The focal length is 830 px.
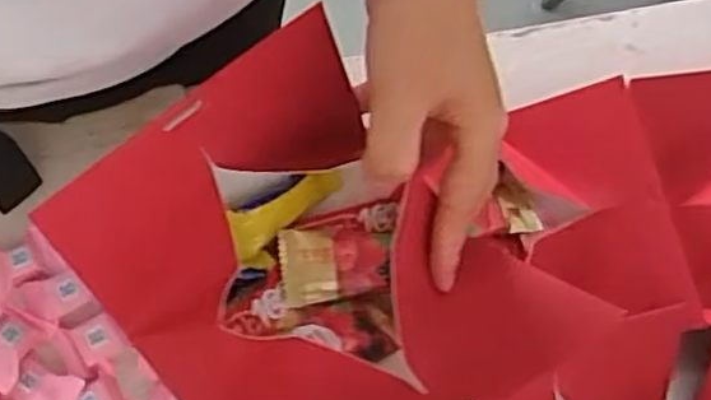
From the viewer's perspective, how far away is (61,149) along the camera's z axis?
1.591 ft

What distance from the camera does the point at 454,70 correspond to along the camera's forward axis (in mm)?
348

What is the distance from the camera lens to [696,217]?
57.2cm

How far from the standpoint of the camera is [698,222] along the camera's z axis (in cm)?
56.9

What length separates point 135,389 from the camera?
1.560 feet

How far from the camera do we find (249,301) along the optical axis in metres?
0.384

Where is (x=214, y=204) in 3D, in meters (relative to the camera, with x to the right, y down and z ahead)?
(-0.063, 0.002, 0.361)

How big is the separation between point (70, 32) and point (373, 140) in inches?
5.40

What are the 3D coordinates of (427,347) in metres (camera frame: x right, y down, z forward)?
(0.026, 0.059, 0.353)

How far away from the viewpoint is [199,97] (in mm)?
359

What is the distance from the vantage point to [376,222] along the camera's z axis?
1.339 feet

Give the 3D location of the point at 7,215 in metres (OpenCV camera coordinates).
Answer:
(-0.211, 0.010, 0.470)

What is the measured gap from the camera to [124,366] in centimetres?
47.8

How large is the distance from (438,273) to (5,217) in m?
0.260

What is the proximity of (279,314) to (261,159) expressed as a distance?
2.79 inches
